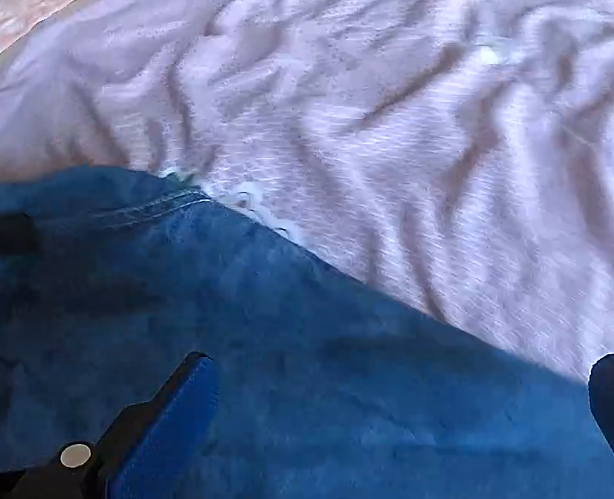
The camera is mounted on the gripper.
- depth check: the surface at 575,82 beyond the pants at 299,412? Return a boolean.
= true
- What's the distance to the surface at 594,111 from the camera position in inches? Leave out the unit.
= 7.8
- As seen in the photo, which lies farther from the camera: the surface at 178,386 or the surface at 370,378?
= surface at 370,378
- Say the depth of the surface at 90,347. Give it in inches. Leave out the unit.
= 6.2
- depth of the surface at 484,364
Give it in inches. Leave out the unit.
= 5.3
